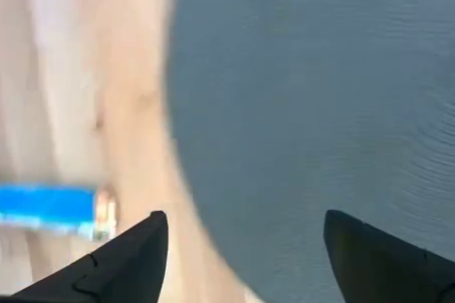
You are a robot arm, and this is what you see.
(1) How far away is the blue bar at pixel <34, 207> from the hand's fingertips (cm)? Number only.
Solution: 19.4
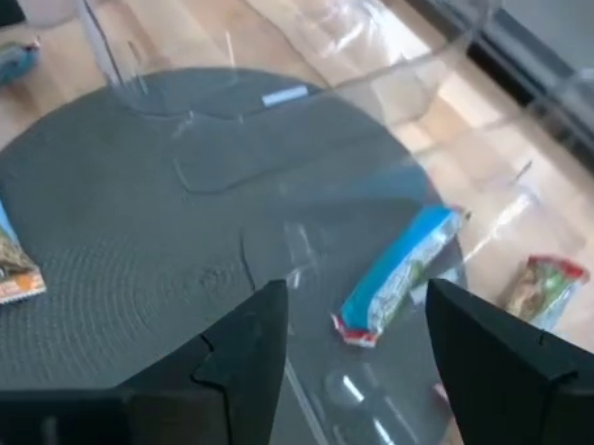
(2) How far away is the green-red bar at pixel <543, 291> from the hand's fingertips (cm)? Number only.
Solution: 22.5
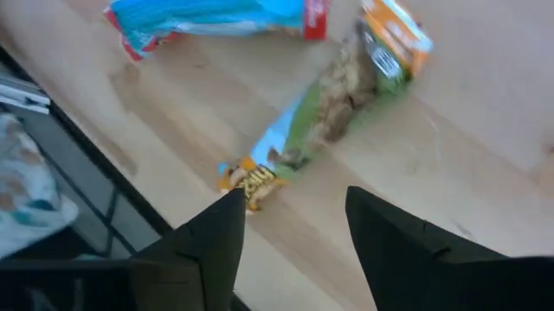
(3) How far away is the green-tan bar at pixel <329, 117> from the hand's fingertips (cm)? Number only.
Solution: 4.0
